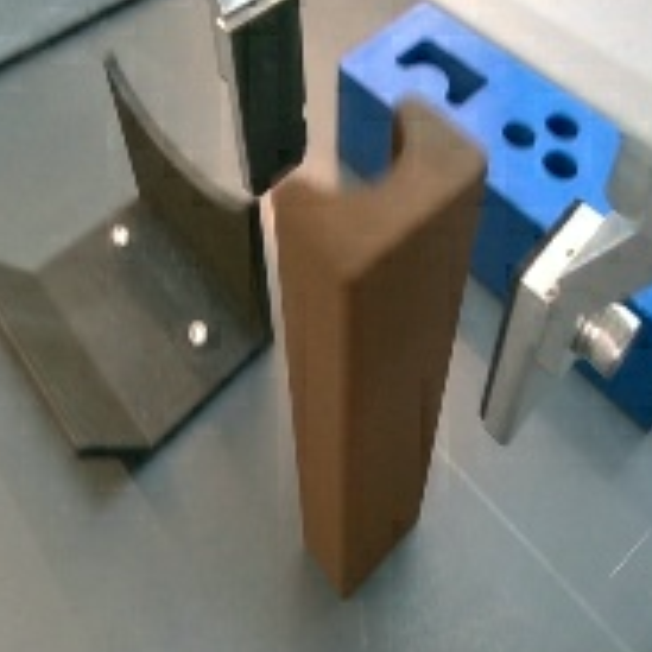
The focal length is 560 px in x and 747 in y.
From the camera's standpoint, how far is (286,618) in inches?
9.05

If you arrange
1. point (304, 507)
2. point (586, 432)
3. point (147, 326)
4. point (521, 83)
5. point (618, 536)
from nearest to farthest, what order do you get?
point (304, 507) < point (618, 536) < point (586, 432) < point (147, 326) < point (521, 83)

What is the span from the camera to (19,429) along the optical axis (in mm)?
278

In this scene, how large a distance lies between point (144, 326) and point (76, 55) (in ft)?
0.74

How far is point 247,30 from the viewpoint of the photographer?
0.14m

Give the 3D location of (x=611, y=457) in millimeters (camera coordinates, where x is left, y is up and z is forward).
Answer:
(-140, -48, 262)

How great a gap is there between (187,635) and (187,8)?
1.253 ft

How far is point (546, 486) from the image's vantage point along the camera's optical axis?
0.841 feet

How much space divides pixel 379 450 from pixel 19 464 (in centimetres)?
18.9

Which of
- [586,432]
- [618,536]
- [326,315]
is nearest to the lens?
[326,315]

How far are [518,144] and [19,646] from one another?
30.8cm

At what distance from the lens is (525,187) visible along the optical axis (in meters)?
0.28

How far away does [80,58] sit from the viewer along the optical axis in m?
0.44

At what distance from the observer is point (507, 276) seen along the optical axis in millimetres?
301

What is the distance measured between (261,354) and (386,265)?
181mm

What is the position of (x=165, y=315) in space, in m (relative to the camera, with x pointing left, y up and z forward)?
(0.086, 0.004, 0.304)

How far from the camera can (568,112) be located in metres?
0.31

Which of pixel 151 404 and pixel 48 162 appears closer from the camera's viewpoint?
pixel 151 404

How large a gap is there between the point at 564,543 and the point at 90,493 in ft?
0.72

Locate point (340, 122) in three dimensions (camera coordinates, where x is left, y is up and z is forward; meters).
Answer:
(-0.010, 0.096, 0.361)

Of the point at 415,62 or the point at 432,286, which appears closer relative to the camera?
the point at 432,286

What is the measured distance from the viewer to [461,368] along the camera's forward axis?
0.952 feet

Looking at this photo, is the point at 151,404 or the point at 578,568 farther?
the point at 151,404
